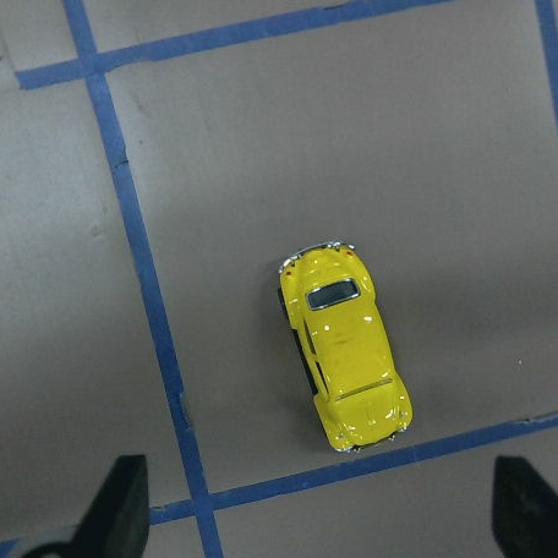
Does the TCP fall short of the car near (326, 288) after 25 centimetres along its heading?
nope
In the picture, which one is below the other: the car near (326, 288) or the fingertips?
the fingertips
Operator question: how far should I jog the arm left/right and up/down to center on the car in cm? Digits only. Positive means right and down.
1.4, -3.6
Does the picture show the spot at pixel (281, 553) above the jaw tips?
nope
